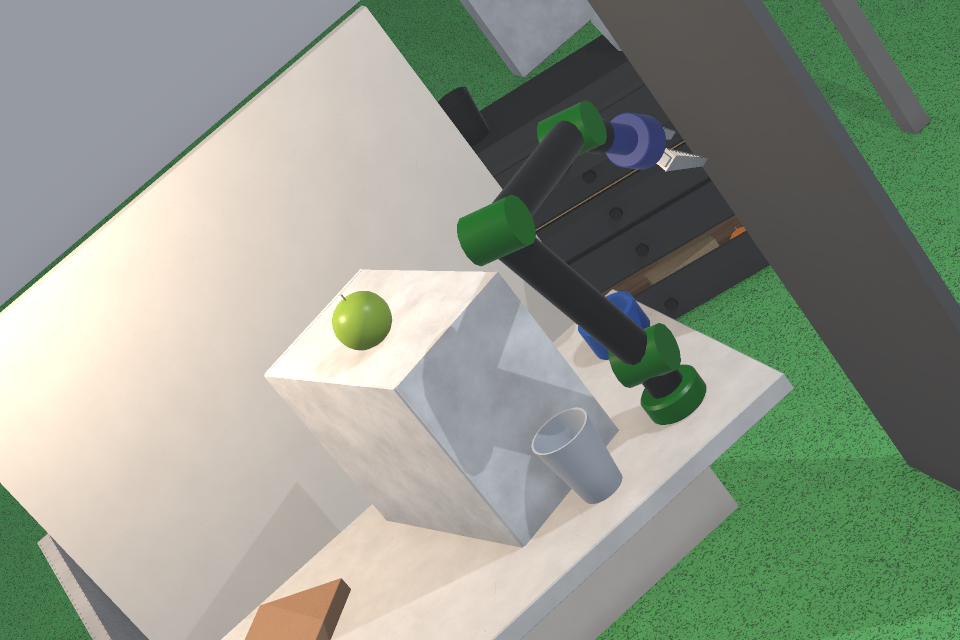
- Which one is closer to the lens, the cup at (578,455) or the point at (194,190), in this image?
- the cup at (578,455)
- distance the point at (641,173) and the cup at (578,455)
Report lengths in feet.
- about 5.3 ft
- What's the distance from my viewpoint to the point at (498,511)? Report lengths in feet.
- about 9.1 ft
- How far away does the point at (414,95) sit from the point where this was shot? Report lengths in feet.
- about 10.8 ft
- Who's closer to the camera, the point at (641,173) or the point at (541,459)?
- the point at (541,459)
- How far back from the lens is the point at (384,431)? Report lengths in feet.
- about 9.2 ft
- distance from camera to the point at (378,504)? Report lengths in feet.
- about 10.0 ft
